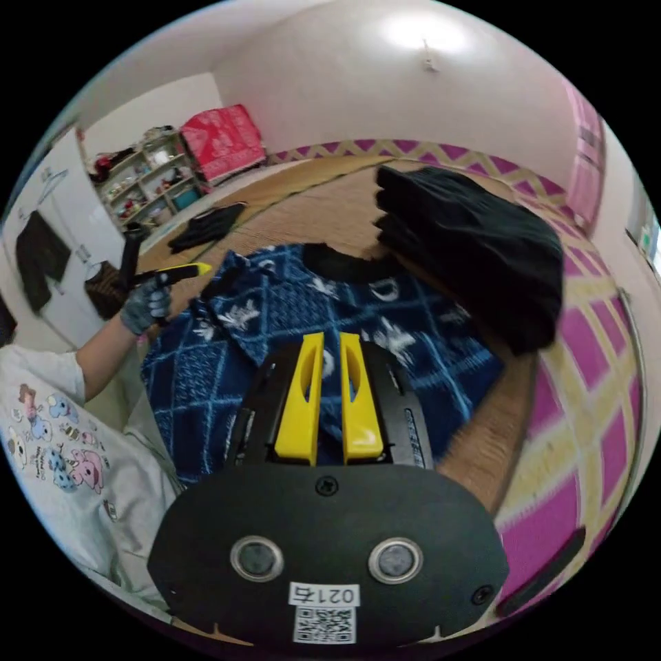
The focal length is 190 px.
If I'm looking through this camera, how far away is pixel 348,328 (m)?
0.262 m

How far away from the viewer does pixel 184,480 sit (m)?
0.174 m

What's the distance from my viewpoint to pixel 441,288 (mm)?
283 mm

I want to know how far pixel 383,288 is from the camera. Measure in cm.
29.2 cm

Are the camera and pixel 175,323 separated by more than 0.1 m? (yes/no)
yes

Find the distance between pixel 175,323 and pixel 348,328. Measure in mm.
351 mm

